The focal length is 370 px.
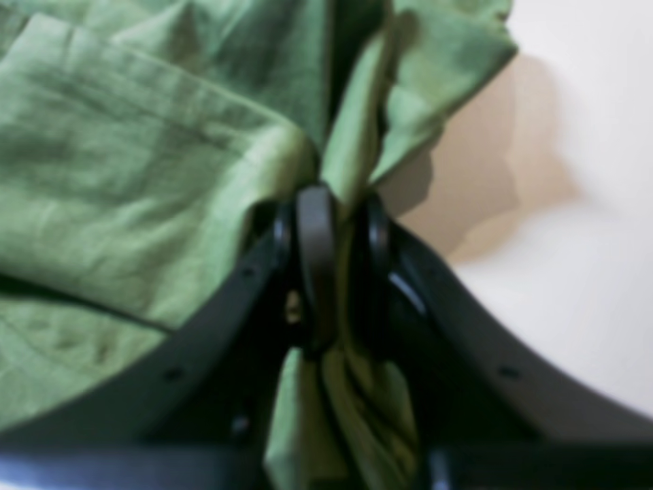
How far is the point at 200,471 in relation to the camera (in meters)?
0.039

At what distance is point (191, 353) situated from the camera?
0.063 m

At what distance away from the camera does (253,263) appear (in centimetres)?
9.0

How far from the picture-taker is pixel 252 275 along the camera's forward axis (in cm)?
8.6

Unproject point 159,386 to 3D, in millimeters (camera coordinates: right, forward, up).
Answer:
(-25, 56, -21)

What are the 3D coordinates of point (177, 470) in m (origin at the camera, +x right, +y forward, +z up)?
(-0.015, 0.039, -0.023)

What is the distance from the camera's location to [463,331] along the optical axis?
65 mm

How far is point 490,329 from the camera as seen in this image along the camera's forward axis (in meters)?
0.065

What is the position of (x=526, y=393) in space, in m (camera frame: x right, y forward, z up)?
(0.028, 0.051, -0.021)

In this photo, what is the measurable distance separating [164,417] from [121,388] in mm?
11

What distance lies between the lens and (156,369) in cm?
6.0

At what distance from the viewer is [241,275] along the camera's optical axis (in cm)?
8.6

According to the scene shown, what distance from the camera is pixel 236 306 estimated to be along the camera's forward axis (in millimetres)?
75

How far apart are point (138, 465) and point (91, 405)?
0.74 inches
